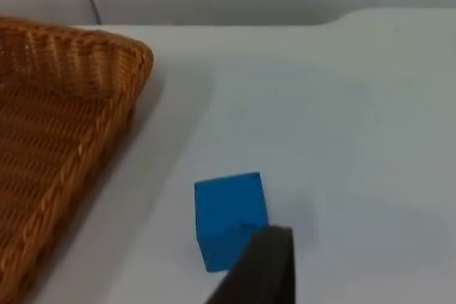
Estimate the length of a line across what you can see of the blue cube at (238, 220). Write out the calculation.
Real size ≈ 4.9 cm
Edges: (196, 228), (266, 216)
Size in the image = √((266 - 196)² + (228 - 216)²) = 71 px
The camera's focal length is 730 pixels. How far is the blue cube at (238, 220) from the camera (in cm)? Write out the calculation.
Distance from the camera = focal length × real size / size in the image = 730 × 4.9 / 71 = 50.4 cm
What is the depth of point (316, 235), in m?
0.560
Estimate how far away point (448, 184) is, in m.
0.588
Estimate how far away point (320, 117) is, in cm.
64.8
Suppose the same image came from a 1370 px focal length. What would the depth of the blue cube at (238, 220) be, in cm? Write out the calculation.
Distance from the camera = focal length × real size / size in the image = 1370 × 4.9 / 71 = 94.5 cm
